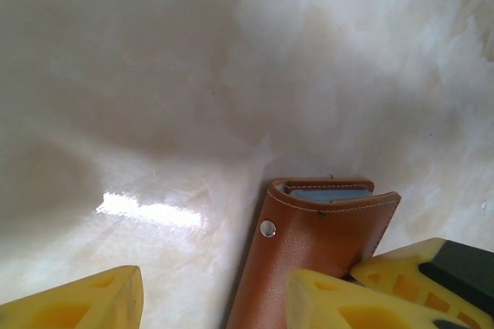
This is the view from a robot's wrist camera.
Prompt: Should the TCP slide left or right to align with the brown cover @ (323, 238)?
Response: right

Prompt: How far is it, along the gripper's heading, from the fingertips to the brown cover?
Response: 37 millimeters

